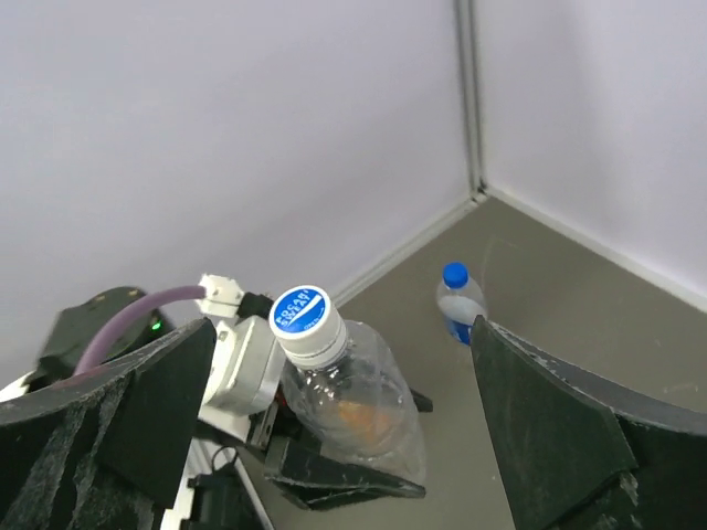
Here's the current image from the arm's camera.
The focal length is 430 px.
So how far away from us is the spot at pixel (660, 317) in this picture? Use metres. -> I'd estimate 0.675 metres.
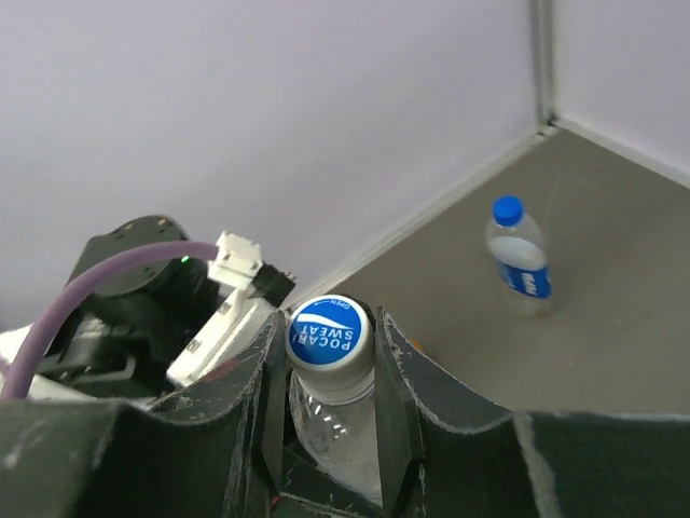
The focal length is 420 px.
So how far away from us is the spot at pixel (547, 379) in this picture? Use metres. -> I'd estimate 0.555 metres.
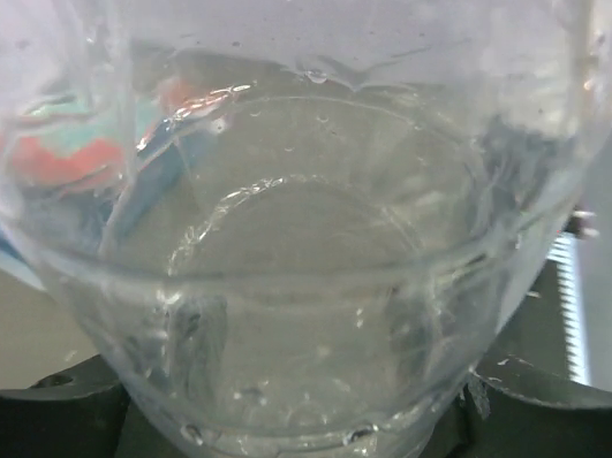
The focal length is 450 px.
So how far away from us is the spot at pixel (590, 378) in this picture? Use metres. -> I'd estimate 0.458 metres.
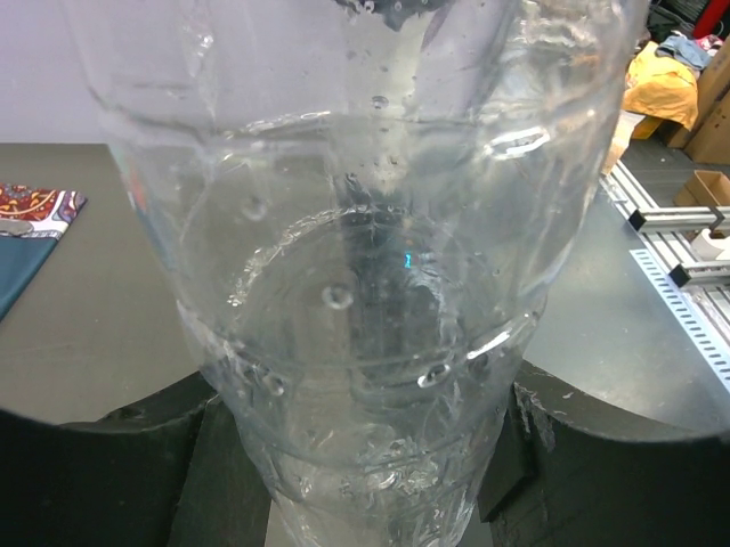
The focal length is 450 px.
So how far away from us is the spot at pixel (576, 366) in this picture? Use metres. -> I'd estimate 0.562 metres.
